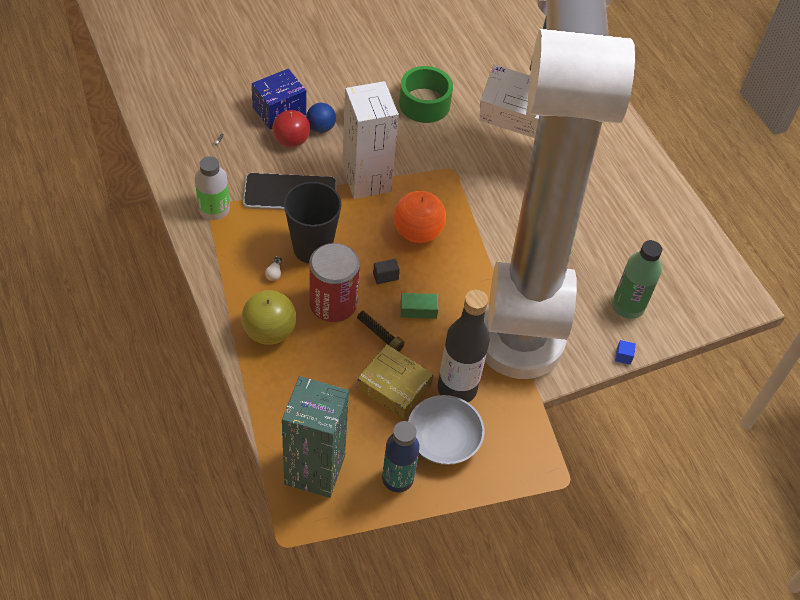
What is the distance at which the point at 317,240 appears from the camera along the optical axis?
5.647 feet

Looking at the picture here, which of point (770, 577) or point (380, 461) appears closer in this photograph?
point (380, 461)

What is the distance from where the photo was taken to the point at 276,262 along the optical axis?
1757 mm

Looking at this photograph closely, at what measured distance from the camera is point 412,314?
1.73 metres

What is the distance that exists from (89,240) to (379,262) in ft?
3.93

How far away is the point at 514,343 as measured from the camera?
65.44 inches

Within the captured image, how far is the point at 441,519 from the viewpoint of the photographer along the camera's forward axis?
2363 mm

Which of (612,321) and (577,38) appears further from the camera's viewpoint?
(612,321)

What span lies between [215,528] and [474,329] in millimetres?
1030

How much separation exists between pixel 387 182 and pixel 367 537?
2.740ft

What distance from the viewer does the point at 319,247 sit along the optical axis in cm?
166.8

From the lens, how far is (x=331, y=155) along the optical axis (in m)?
1.92

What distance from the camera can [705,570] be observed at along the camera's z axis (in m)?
2.34

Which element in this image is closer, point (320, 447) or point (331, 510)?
point (320, 447)

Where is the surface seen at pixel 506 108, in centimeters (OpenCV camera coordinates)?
(16.9, -30.4, 178.9)

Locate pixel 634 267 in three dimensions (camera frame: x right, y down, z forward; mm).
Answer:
(350, -49, 1681)

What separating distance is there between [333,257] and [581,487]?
3.362ft
